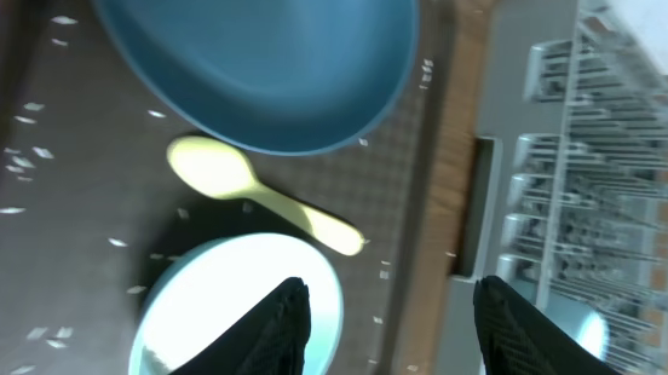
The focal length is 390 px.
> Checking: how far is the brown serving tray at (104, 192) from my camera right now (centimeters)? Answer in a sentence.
Measured from the camera, the brown serving tray is 21.2 cm away.
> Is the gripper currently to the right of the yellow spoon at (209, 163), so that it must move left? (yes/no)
yes
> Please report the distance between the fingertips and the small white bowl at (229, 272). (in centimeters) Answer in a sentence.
Distance from the claw tips to the small white bowl at (229, 272) is estimated at 18.3 cm.
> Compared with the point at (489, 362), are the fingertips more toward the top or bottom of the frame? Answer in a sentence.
The fingertips are closer to the top edge than the point at (489, 362).
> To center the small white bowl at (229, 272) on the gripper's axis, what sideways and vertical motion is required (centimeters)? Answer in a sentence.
To line the gripper up with the small white bowl at (229, 272) in its own frame, it should move 9.9 cm left and 10.0 cm down.
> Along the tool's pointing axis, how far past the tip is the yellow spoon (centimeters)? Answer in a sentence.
The fingertips would come level with the yellow spoon after a forward move of 14.3 cm.
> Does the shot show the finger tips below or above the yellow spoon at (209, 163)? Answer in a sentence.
The finger tips appear below the yellow spoon at (209, 163) in the shot.
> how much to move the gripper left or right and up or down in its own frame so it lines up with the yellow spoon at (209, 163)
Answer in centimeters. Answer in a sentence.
To center the yellow spoon at (209, 163) on the tool axis, the gripper moves 10.9 cm left and 3.7 cm down.
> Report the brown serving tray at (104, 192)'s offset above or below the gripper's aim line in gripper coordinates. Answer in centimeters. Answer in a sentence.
In the gripper frame, the vertical correction needed to align with the brown serving tray at (104, 192) is 3.8 cm down.
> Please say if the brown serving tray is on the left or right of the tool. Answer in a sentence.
To bring the tool in line with the brown serving tray, nudge it left.
